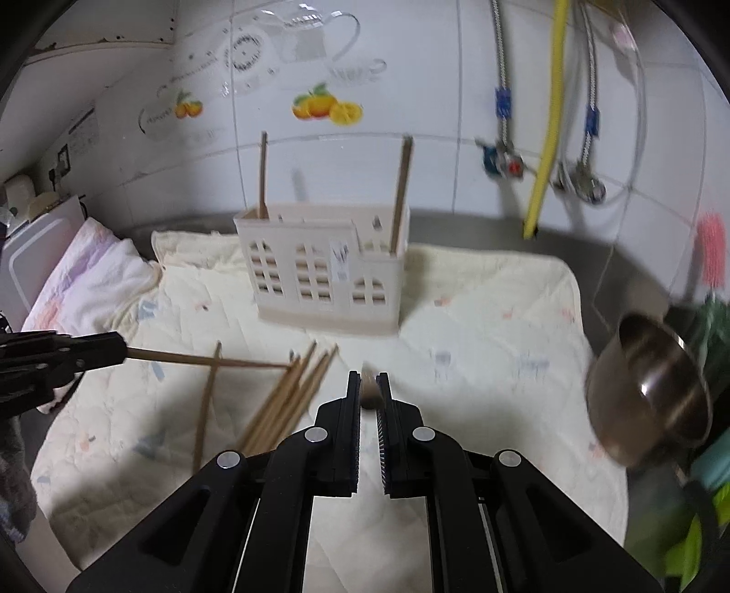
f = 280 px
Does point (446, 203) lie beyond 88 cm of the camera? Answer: No.
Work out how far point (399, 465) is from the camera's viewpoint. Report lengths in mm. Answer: 72 mm.
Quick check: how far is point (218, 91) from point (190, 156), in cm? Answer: 13 cm.
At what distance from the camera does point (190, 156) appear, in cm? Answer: 36 cm.
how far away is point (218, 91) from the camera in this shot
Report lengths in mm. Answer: 294 mm.
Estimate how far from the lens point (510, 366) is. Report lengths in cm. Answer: 29 cm.
